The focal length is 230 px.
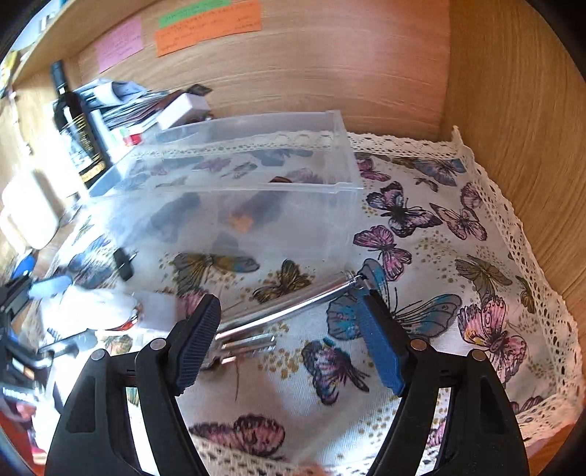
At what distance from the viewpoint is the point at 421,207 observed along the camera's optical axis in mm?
209

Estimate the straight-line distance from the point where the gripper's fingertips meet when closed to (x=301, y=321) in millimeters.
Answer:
26

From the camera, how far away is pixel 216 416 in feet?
0.34

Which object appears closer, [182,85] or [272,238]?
[272,238]

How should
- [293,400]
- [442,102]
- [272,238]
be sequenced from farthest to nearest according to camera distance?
[442,102] → [272,238] → [293,400]

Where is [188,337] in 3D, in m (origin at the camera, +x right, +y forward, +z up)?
(-0.038, 0.076, -0.037)

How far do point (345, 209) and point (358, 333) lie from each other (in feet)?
0.27

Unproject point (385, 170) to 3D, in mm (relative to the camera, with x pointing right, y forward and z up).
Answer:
(125, 261, 93)

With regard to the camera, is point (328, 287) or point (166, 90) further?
point (166, 90)

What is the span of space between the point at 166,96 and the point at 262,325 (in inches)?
15.62

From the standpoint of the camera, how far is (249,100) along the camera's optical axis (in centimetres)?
34.4

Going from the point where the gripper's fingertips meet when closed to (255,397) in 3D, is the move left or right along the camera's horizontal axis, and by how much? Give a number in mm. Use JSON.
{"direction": "left", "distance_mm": 20}

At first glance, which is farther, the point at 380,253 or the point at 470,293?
the point at 380,253

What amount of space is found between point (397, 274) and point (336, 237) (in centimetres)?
5.9

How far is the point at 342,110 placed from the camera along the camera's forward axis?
33.8 cm

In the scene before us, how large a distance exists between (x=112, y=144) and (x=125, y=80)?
175mm

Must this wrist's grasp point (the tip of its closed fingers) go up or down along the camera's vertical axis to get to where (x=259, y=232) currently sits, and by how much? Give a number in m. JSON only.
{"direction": "up", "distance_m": 0.044}

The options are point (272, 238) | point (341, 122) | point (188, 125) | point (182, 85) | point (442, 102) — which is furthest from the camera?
point (182, 85)

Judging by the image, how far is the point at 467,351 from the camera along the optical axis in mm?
102

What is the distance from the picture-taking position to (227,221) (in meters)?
0.16

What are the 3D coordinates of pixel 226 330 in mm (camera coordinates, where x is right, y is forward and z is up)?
(-41, 141, -59)

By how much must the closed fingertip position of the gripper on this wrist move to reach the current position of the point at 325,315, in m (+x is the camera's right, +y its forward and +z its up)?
(0.025, 0.019, -0.013)

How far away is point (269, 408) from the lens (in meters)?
0.11

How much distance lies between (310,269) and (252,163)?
0.19 metres

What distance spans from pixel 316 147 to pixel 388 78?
184 mm

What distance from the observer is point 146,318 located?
11.8cm

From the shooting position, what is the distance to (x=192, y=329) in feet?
0.27
